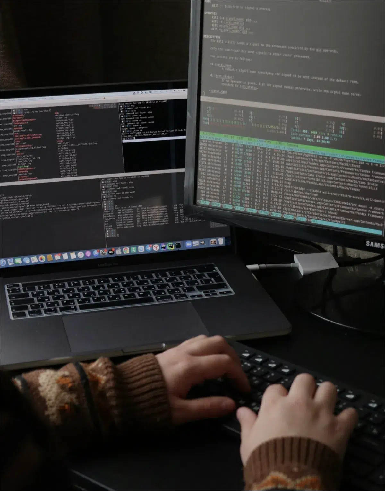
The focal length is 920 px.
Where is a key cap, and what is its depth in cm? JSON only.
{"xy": [118, 304], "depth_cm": 116.5}
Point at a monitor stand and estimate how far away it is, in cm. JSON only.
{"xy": [345, 297], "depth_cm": 117.6}
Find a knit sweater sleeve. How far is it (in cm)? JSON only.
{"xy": [98, 399], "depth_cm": 94.1}
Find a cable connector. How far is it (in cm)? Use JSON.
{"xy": [314, 262], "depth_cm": 128.1}
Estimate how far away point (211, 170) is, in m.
1.182
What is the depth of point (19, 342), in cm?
108.9
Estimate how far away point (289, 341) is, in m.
1.109
